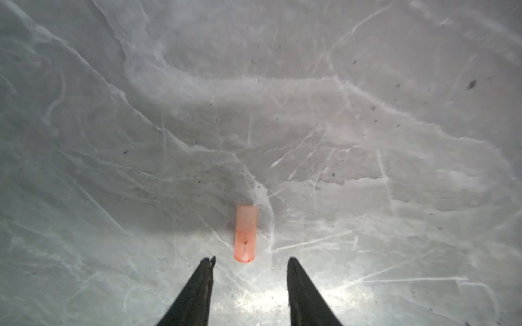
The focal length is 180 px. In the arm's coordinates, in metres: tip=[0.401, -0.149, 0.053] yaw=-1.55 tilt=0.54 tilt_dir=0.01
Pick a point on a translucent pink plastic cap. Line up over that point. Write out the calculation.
Translucent pink plastic cap: pixel (245, 234)
Spot straight below the gripper: (248, 245)
Offset right in the image ~ -0.002 m
Offset up in the image ~ 0.007 m
Image right, in the arm's axes = (cos(yaw), sin(yaw)) = (cos(-1.55), sin(-1.55)) = (0.021, -1.000)
Image up, in the arm's axes = (-sin(yaw), cos(yaw)) = (1.000, 0.021)
Move = offset right * image right + offset up * image up = -0.002 * (0.021, -1.000) + 0.007 * (1.000, 0.021) = (0.007, 0.002) m
Target = tip + move = (0.401, -0.149) + (0.007, 0.002) = (0.408, -0.147) m
Distance to move = sqrt(0.007**2 + 0.002**2) = 0.007 m
Lined up before moving (within 0.02 m)? 0.007 < 0.02, so yes
